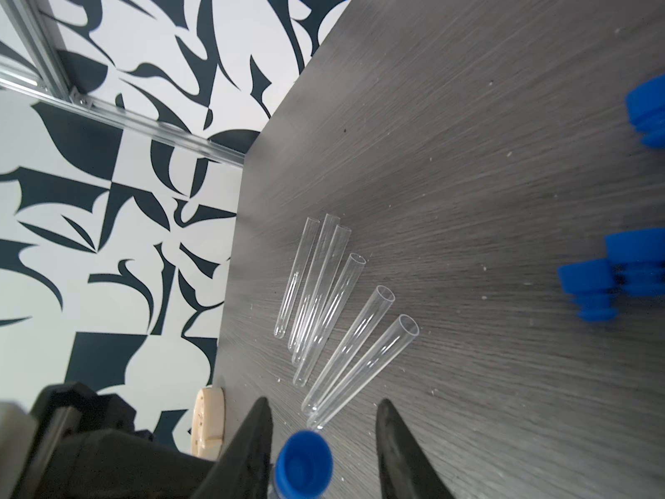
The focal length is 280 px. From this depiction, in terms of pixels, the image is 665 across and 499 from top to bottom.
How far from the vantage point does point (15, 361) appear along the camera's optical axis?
1.735 feet

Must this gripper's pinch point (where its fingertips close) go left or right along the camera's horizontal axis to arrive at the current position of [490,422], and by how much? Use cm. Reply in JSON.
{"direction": "right", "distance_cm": 7.6}

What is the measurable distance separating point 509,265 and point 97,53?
28.17 inches

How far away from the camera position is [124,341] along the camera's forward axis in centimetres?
62.2

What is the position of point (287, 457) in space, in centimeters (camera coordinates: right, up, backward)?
(-1.3, -5.5, -7.9)

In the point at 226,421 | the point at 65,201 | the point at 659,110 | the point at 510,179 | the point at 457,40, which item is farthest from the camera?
the point at 65,201

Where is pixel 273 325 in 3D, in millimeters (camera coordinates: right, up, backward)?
(-83, -99, -391)

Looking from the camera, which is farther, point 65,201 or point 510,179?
point 65,201

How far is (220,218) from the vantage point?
758 millimetres

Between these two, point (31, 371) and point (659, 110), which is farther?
point (31, 371)

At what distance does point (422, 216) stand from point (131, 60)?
0.620 meters

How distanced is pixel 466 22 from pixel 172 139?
2.350 feet

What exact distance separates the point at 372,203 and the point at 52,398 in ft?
0.740

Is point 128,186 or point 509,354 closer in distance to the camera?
point 509,354

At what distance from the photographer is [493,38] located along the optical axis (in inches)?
6.75

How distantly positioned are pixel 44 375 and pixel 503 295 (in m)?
0.800

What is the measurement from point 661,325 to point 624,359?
1.6 centimetres

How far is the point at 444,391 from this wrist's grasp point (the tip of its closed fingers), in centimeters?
9.2

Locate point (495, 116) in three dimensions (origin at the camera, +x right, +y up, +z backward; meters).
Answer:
(0.094, 0.071, -0.161)

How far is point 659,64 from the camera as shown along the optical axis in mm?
107

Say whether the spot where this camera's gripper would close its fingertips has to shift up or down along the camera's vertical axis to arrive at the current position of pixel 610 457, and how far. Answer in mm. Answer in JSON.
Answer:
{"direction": "down", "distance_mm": 18}

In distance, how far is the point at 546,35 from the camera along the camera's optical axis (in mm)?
145

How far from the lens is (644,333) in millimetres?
97

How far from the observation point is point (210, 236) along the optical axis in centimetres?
74.1

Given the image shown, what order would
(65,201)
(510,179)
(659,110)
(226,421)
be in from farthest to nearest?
(65,201), (226,421), (510,179), (659,110)

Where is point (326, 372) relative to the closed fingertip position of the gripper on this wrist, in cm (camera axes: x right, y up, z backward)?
(-0.7, -5.5, -16.2)

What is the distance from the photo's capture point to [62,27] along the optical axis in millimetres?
463
